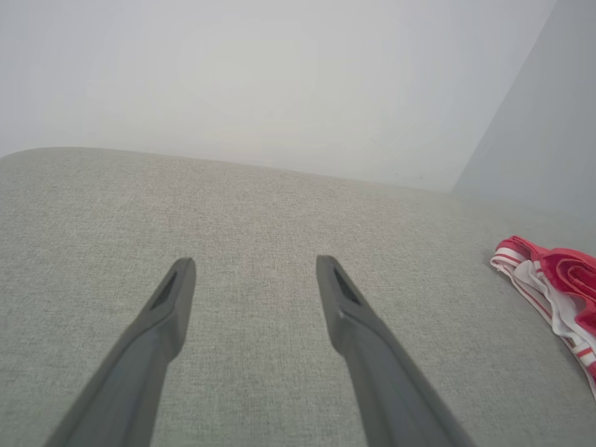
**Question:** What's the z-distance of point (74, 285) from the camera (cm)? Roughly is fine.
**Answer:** Around 21 cm.

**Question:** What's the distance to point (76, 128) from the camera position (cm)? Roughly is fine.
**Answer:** Around 55 cm.

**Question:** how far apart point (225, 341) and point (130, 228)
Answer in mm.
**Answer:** Around 146 mm.

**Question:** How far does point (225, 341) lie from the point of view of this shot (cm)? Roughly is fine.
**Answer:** Around 20 cm.

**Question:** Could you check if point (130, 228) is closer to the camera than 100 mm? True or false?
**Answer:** False.

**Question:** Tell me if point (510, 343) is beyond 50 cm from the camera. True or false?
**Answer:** False.

